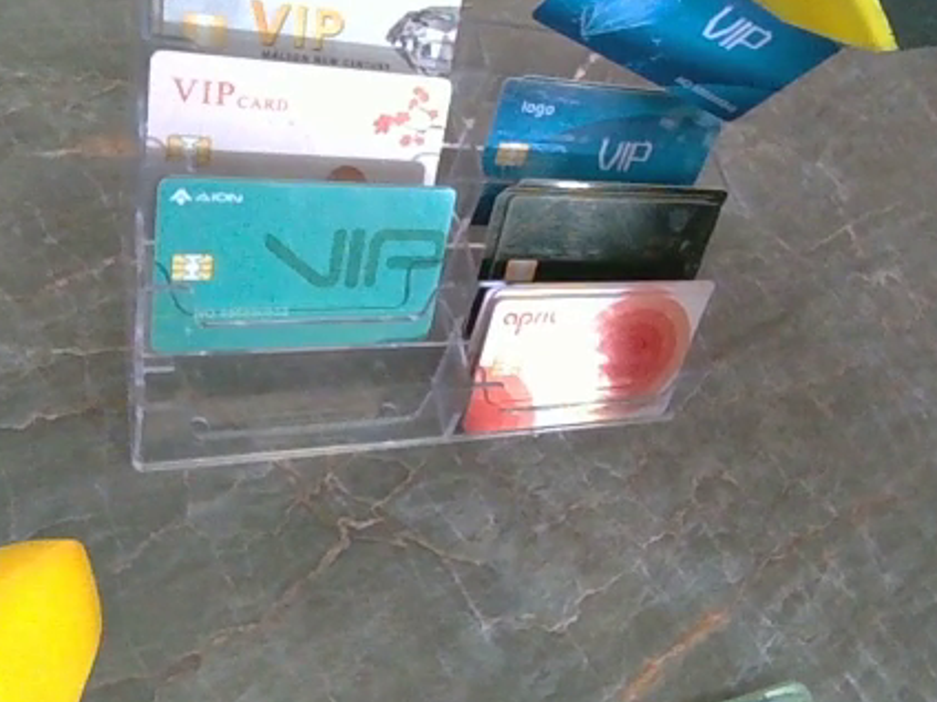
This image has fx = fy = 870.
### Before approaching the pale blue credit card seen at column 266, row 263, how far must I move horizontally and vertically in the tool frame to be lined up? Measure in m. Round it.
left by 0.07, then down by 0.04

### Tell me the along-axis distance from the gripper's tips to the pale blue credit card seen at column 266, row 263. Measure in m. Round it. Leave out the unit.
0.16

